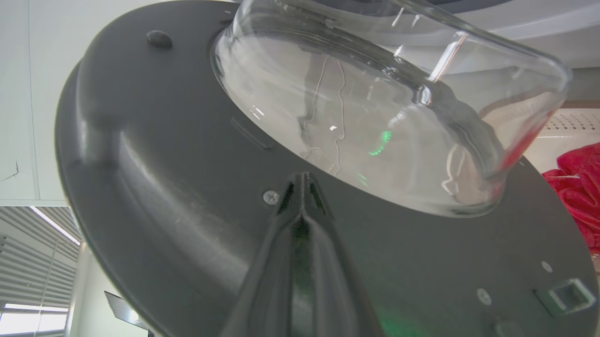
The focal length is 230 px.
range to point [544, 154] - 439 millimetres
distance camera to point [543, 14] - 258 millimetres
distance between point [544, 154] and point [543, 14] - 311 millimetres
